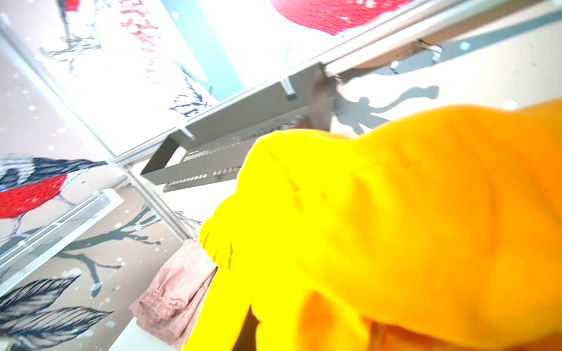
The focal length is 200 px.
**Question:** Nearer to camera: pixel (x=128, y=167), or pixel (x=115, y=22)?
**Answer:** pixel (x=115, y=22)

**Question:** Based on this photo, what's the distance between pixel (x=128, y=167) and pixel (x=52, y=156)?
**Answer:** ~19.2 centimetres

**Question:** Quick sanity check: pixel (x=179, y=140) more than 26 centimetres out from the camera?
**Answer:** yep

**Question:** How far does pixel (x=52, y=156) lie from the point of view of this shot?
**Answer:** ~60.7 centimetres

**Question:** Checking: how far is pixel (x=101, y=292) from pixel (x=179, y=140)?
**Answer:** ~59.9 centimetres

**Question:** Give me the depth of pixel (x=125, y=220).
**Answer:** ~74.1 centimetres

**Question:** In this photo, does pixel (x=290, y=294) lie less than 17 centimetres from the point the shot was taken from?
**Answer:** yep

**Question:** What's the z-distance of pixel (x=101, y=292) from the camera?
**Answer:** ~66.0 centimetres

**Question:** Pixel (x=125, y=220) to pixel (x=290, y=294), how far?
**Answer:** ~89.6 centimetres

